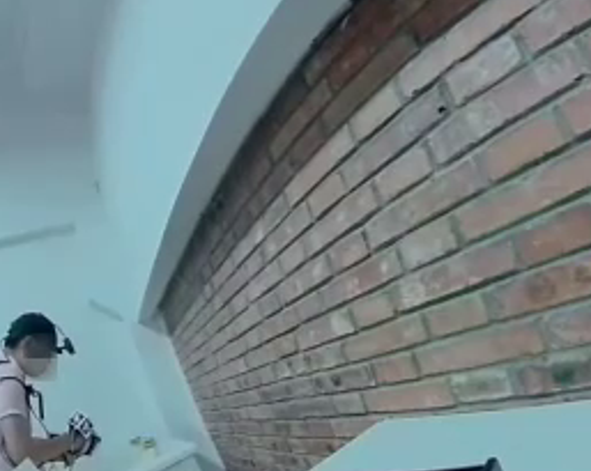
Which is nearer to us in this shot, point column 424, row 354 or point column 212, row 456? Point column 424, row 354, I think.
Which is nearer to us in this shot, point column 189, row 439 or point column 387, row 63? Point column 387, row 63, I think.
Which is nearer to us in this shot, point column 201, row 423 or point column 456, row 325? Point column 456, row 325, I think.
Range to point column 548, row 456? Maybe 233 millimetres.
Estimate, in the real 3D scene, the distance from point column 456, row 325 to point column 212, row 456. They're about 1873 millimetres apart.
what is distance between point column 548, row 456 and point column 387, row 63 583 millimetres or so.
